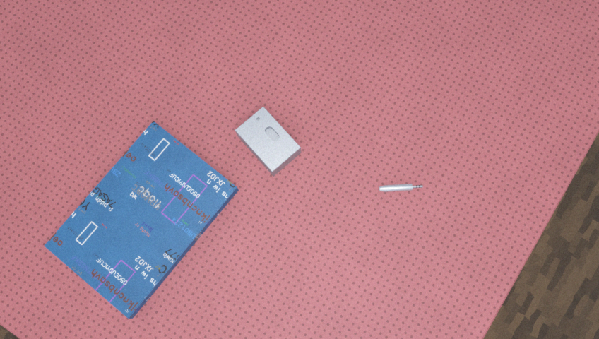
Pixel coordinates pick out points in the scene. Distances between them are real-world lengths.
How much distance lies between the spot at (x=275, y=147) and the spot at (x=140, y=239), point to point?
Approx. 0.199m.
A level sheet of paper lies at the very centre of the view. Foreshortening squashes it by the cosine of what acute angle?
Approx. 13 degrees.
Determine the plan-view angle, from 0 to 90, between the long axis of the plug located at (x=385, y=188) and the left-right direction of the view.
Approx. 3 degrees.
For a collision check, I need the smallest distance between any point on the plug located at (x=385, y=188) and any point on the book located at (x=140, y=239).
Approx. 0.178m.
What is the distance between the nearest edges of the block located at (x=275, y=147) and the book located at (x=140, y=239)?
Approx. 0.044m.
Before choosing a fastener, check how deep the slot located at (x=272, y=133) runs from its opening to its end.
Approx. 0.008m.
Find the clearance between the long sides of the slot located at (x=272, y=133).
Approx. 0.011m.
